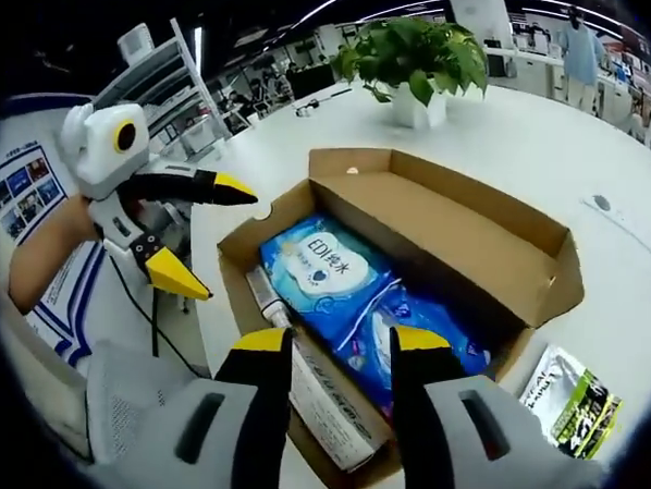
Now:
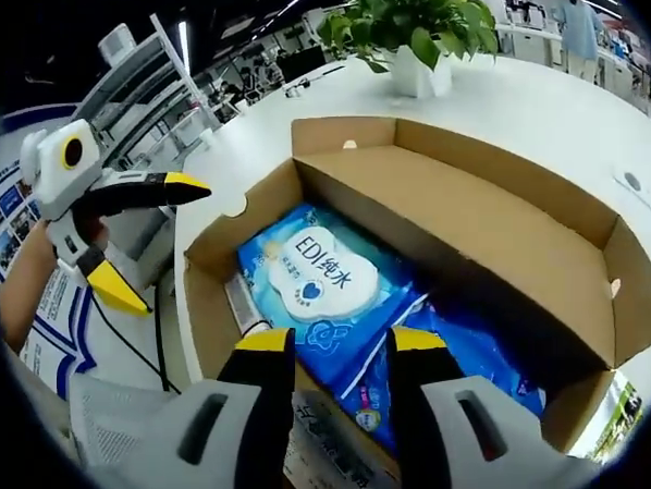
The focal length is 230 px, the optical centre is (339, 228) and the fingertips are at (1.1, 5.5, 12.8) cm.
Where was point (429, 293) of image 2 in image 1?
[402, 277]
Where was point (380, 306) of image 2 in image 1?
[368, 286]
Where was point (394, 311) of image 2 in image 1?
[377, 288]
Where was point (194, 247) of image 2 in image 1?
[226, 241]
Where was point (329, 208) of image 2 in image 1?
[334, 219]
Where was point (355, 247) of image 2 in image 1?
[353, 247]
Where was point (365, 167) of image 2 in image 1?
[365, 189]
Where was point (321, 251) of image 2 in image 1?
[327, 249]
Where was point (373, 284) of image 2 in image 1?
[365, 272]
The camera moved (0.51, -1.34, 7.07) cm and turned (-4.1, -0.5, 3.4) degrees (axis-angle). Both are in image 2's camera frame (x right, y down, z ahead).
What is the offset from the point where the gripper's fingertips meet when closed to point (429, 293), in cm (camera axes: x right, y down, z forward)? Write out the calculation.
Match in image 1: (402, 277)
Lens distortion: small
Corrected for the turn = (402, 277) rotated by (4.1, 0.5, -3.4) degrees = (406, 256)
Parallax in y = 256 − 293 = -37 px
Pixels from centre = 256 − 228 = 28 px
Depth = (focal length × move down − pixels from centre × move ahead) ÷ parallax = (230 × (-1.34) − 28 × 7.07) ÷ (-37) = (-308.2 − 197.96) ÷ (-37) = -506.16 ÷ (-37) = 13.7 cm
Right of the camera ≈ 5.8 cm
Down from the camera ≈ 4.2 cm
Offset = (right, down, depth) − fingertips = (5.8, 4.2, 13.7) − (1.1, 5.5, 12.8) = (4.7, -1.3, 0.9) cm
Would the fingertips close on that exact spot? maybe
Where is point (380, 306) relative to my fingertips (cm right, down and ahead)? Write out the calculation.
Match in image 1: (368, 286)
Lens distortion: small
Corrected for the turn = (368, 286) rotated by (4.1, 0.5, -3.4) degrees = (372, 267)
Parallax in y = 267 − 306 = -39 px
Pixels from centre = 267 − 228 = 39 px
Depth = (focal length × move down − pixels from centre × move ahead) ÷ parallax = (230 × (-1.34) − 39 × 7.07) ÷ (-39) = (-308.2 − 275.73) ÷ (-39) = -583.93 ÷ (-39) = 15.0 cm
Right of the camera ≈ 2.8 cm
Down from the camera ≈ 5.4 cm
Offset = (right, down, depth) − fingertips = (2.8, 5.4, 15.0) − (1.1, 5.5, 12.8) = (1.7, -0.1, 2.2) cm
Would the fingertips close on that exact spot? no
